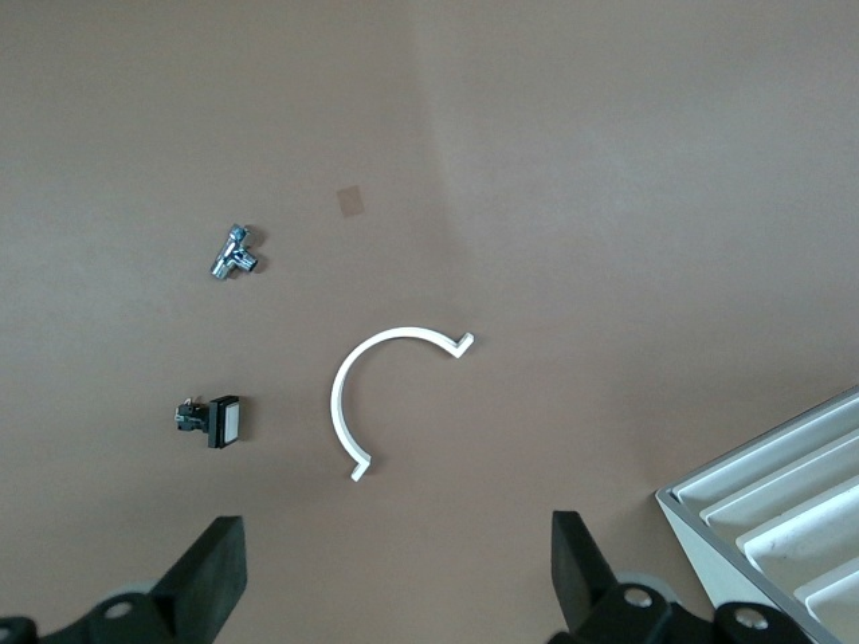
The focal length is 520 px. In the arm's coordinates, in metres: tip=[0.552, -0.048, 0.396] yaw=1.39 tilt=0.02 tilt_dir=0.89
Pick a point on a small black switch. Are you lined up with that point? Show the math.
Small black switch: at (216, 419)
Spot straight below the gripper: (417, 348)
Offset right in the picture ≈ -0.207 m
Offset up in the picture ≈ -0.063 m
Picture right, in the arm's axes = (cos(yaw), sin(yaw)) = (cos(1.39), sin(1.39)) = (0.180, 0.984)
Picture up, in the arm's axes = (-sin(yaw), cos(yaw)) = (-0.984, 0.180)
Move = offset right · picture right + offset up · picture up = -0.207 · (0.180, 0.984) + (-0.063) · (-0.984, 0.180) = (0.025, -0.215) m
Goal = tip + move = (0.552, -0.048) + (0.025, -0.215) = (0.577, -0.263) m
Distance to move = √(0.025² + (-0.215)²) = 0.216 m
Lined up (within 0.02 m)? 0.216 ≥ 0.02, so no
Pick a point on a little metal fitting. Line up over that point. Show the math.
Little metal fitting: at (235, 252)
Spot straight below the gripper: (417, 348)
Offset right in the picture ≈ -0.185 m
Offset up in the picture ≈ 0.106 m
Picture right, in the arm's axes = (cos(yaw), sin(yaw)) = (cos(1.39), sin(1.39)) = (0.180, 0.984)
Picture up, in the arm's axes = (-sin(yaw), cos(yaw)) = (-0.984, 0.180)
Move = offset right · picture right + offset up · picture up = -0.185 · (0.180, 0.984) + 0.106 · (-0.984, 0.180) = (-0.138, -0.163) m
Goal = tip + move = (0.552, -0.048) + (-0.138, -0.163) = (0.414, -0.211) m
Distance to move = √((-0.138)² + (-0.163)²) = 0.214 m
Already lined up (within 0.02 m)? 0.214 ≥ 0.02, so no
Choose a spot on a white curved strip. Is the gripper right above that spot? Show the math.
White curved strip: at (340, 389)
Spot straight below the gripper: (417, 348)
Offset right in the picture ≈ -0.083 m
Offset up in the picture ≈ -0.041 m
Picture right, in the arm's axes = (cos(yaw), sin(yaw)) = (cos(1.39), sin(1.39)) = (0.180, 0.984)
Picture up, in the arm's axes = (-sin(yaw), cos(yaw)) = (-0.984, 0.180)
Move = offset right · picture right + offset up · picture up = -0.083 · (0.180, 0.984) + (-0.041) · (-0.984, 0.180) = (0.025, -0.089) m
Goal = tip + move = (0.552, -0.048) + (0.025, -0.089) = (0.577, -0.137) m
Distance to move = √(0.025² + (-0.089)²) = 0.092 m
Lined up (within 0.02 m)? 0.092 ≥ 0.02, so no
